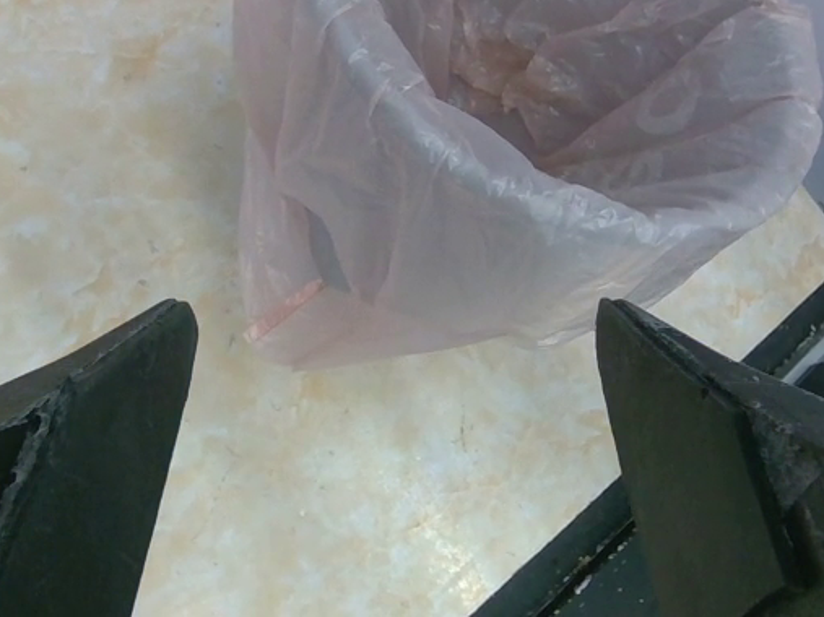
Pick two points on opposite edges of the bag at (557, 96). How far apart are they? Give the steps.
True span ~ 26.6 cm
Endpoints: (240, 106), (822, 88)
Apparent span = sqrt((822 - 240)**2 + (106 - 88)**2) = 582 px
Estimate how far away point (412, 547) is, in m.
0.450
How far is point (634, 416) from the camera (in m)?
0.126
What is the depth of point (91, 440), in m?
0.100
